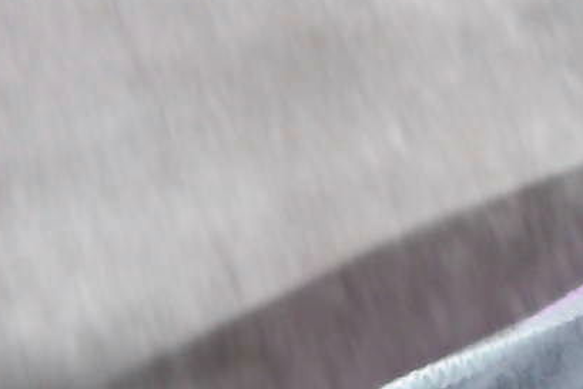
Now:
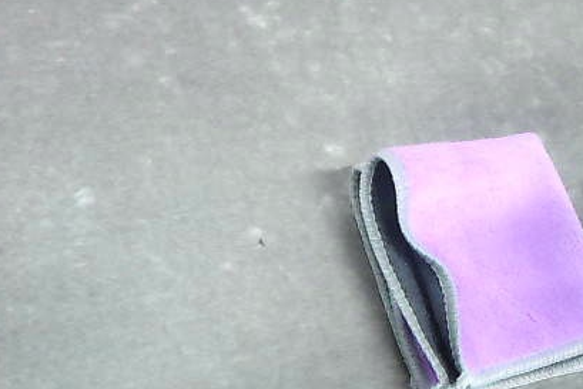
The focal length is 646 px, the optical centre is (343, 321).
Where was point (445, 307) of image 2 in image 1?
out of view
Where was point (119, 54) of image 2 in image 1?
out of view
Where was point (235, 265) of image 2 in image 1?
out of view
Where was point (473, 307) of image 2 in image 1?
out of view
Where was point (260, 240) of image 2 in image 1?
out of view
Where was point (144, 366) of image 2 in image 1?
out of view
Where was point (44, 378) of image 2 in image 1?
out of view
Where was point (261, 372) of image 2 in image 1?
out of view
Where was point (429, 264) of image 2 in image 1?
out of view
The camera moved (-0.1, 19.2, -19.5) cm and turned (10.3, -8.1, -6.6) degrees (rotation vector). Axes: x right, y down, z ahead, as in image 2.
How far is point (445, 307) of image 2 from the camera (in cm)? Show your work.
Match in image 1: out of view, so can't triangulate
Depth by eye ~ 29.4 cm
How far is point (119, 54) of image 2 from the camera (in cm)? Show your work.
Match in image 1: out of view, so can't triangulate
Depth by eye ~ 33.0 cm
